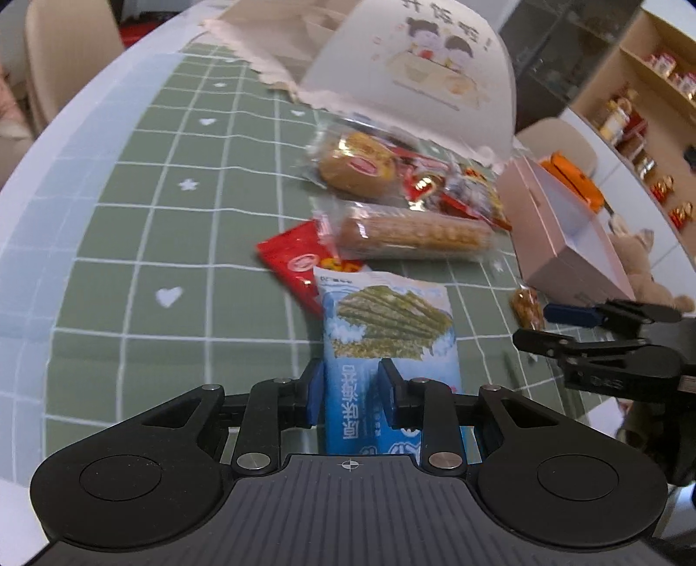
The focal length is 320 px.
In terms of distance from the camera, by what margin does pixel (332, 56) exceed pixel (448, 363)? Give it in inches. Answer in a sentence.
In this image, pixel (332, 56) is behind pixel (448, 363) by roughly 7.0 in.
How far away from the viewer does pixel (201, 82) sit? Give it in inches. Answer in a sentence.
From where the picture was taken, pixel (201, 82) is about 12.2 in away.
Do you think pixel (339, 124) or pixel (305, 262) is closer to the camera? Answer in a sentence.
Of pixel (339, 124) and pixel (305, 262), the one in front from the camera's view is pixel (305, 262).
Where along the depth axis is pixel (451, 357), counting from the camera? Give it in inches. Answer in a sentence.
Along the camera's viewing axis, pixel (451, 357) is 7.0 in out.
If I'm looking through this camera, how far away is pixel (347, 202)? Give it in inches. Answer in a sentence.
The range from the camera to pixel (347, 202) is 10.8 in.
